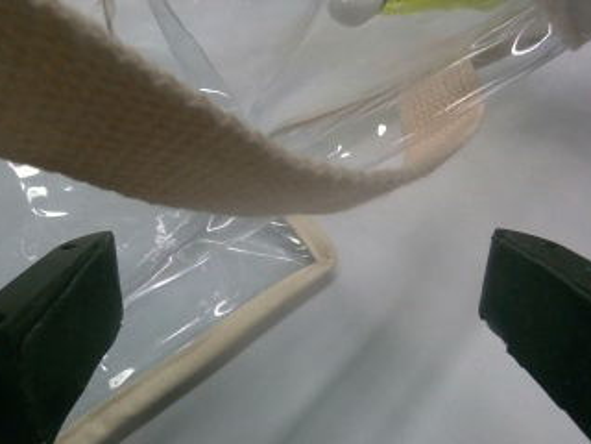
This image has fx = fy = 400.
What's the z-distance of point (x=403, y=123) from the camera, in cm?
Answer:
~13.5 cm
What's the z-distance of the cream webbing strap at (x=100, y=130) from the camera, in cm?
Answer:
~4.4 cm
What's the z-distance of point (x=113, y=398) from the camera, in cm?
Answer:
~12.8 cm
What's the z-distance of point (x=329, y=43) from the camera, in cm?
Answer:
~35.3 cm
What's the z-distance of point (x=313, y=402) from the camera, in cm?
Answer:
~15.1 cm
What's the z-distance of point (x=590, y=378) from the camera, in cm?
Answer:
~6.6 cm
